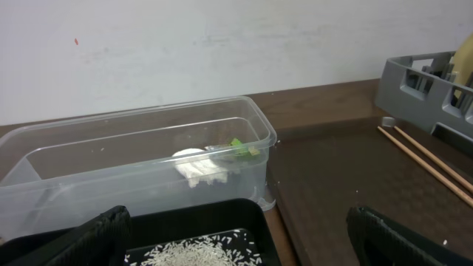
**How far is the white tissue located at <199, 170> from the end of the gripper fingers? (Unit: centimeters)**
About 16.8 centimeters.

**How far is the black tray located at <212, 219> from the end of the gripper fingers? (Unit: centimeters)**
About 18.5 centimeters.

